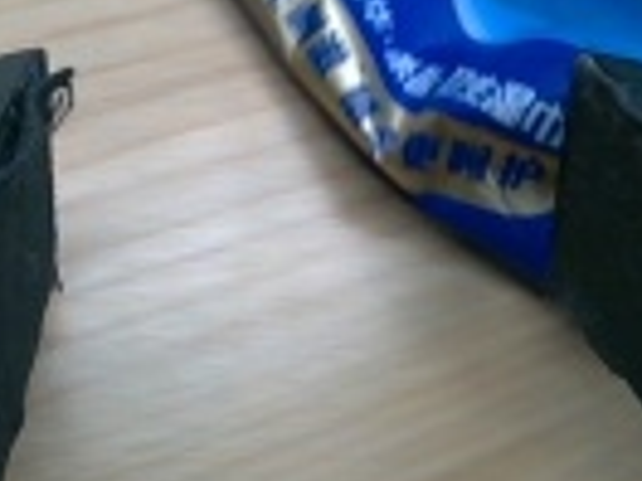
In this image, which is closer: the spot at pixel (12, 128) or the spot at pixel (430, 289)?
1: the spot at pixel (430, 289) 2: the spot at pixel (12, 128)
2
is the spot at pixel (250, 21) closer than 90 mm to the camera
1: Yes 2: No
2
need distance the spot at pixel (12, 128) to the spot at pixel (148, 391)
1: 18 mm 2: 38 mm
2
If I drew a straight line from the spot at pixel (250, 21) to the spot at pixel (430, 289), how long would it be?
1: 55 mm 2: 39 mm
2
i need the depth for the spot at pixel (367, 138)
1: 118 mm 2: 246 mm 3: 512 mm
1
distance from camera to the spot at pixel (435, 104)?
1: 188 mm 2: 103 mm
2
